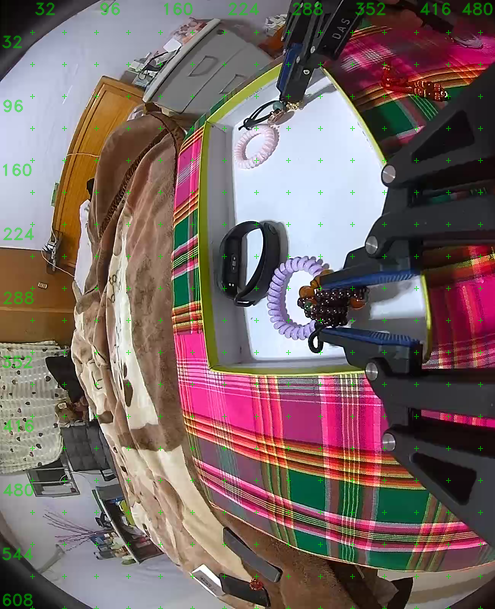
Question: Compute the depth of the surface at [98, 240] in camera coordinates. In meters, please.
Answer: 0.804 m

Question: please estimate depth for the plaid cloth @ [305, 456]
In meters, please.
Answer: 0.151 m

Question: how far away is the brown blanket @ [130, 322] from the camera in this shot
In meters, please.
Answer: 0.541 m

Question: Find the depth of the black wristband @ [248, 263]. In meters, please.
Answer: 0.194 m

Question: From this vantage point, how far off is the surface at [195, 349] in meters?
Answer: 0.243 m

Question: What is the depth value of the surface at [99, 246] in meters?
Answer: 0.808 m

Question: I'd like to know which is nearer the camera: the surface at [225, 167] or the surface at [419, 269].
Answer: The surface at [419, 269]

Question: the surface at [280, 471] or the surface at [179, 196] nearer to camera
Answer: The surface at [280, 471]

